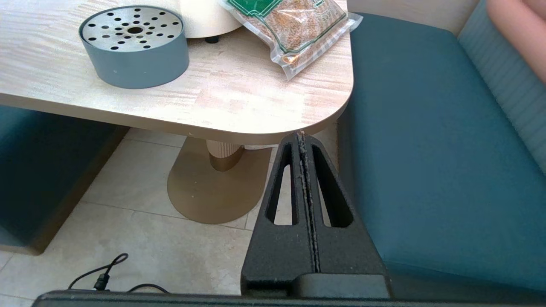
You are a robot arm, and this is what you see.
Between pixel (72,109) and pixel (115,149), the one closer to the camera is pixel (72,109).
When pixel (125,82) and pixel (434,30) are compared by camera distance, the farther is pixel (434,30).
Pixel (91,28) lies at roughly 0.332 m from the camera.
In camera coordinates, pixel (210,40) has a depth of 0.423 m.
